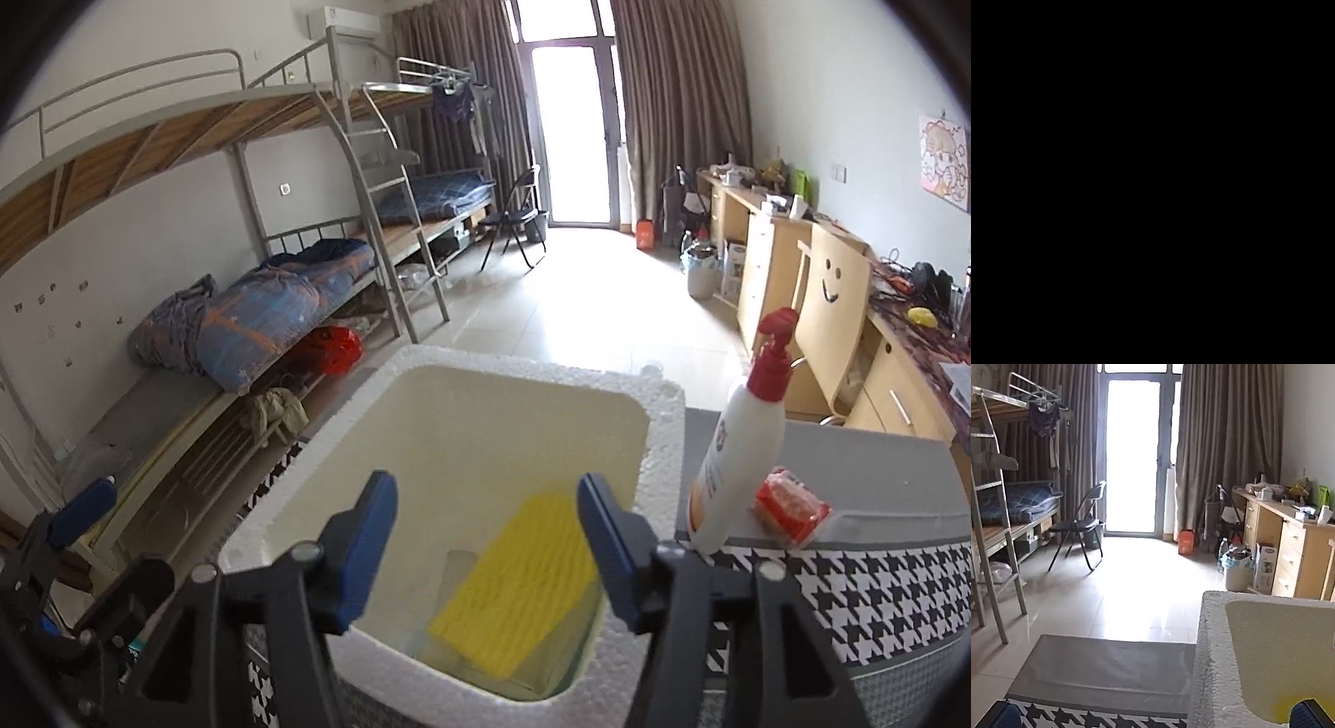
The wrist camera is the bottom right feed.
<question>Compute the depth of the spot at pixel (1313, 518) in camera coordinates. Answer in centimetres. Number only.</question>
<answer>176.0</answer>
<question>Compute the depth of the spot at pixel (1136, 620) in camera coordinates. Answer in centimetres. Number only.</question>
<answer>204.1</answer>
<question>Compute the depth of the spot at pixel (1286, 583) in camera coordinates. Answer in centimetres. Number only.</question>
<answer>192.2</answer>
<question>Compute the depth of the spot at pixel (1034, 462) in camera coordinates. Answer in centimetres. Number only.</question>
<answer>352.2</answer>
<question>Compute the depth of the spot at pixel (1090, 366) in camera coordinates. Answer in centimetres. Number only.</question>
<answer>326.4</answer>
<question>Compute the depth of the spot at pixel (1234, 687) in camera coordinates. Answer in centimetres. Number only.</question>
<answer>16.0</answer>
